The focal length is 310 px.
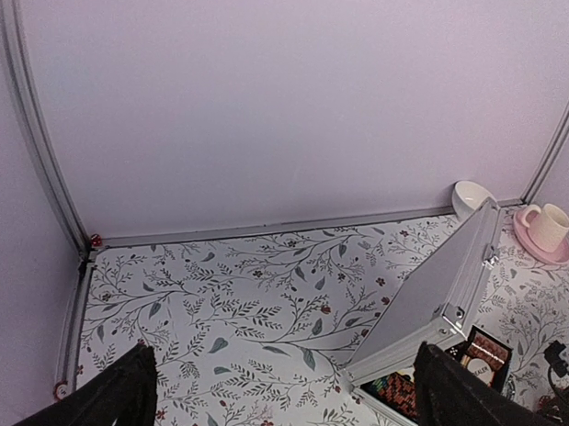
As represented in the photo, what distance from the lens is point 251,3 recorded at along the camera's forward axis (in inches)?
13.63

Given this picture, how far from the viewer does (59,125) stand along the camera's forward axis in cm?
38.8

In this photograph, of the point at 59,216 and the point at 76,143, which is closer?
the point at 76,143

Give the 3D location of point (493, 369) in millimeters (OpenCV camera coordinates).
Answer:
(319, 241, 366)

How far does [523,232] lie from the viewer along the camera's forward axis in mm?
628

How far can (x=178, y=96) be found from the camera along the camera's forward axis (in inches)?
16.34

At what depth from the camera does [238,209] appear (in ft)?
1.92

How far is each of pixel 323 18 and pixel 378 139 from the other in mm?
244

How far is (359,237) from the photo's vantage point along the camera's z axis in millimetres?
603

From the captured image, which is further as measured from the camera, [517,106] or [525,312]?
[517,106]

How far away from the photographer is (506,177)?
0.71m

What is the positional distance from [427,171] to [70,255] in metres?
0.75

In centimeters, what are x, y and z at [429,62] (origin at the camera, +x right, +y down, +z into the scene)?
(24.7, -25.4, 45.2)

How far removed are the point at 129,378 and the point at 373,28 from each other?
49.2 centimetres

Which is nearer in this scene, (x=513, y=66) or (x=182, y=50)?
(x=182, y=50)

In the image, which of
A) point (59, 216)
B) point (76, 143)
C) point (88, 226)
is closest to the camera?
point (76, 143)

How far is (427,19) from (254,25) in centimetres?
27.6

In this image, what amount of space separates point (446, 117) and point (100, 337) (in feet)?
2.35

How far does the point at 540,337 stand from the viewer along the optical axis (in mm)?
429

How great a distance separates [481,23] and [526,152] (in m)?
0.43

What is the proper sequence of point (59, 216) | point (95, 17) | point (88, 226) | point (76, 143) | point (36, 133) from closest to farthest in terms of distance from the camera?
point (95, 17) < point (36, 133) < point (76, 143) < point (59, 216) < point (88, 226)

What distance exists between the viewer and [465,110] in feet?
1.75

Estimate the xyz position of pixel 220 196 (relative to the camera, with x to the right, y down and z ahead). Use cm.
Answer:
(-11.6, -2.9, 55.6)
